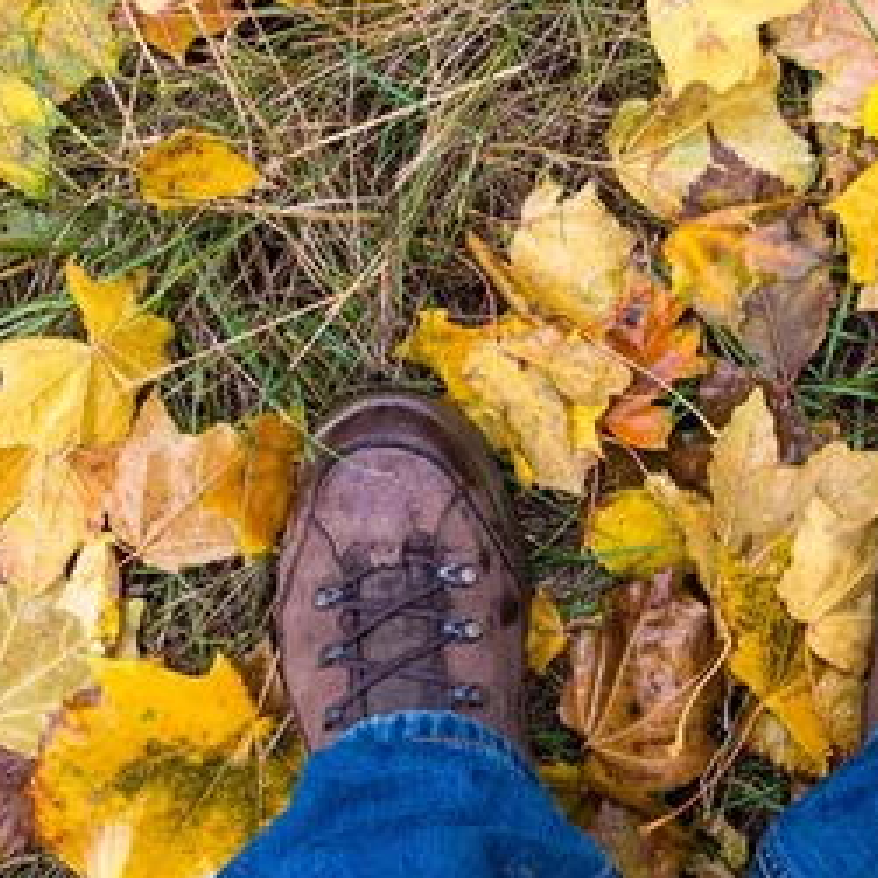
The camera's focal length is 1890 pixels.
**Question:** Not the pixel distance, the real one: how far is the hiking boot seen at (x=400, y=575) from the pair of hiking boots seen at (x=466, y=589)? No need to be exact. Reply in plain English.
**Answer:** ~3 cm

**Question:** Verify: width of the hiking boot seen at (x=400, y=575) > 21 cm?
**Answer:** no

**Question:** distance camera the hiking boot seen at (x=400, y=575)
No need to be exact. Reply in plain English.
**Answer:** It's roughly 85 cm from the lens.

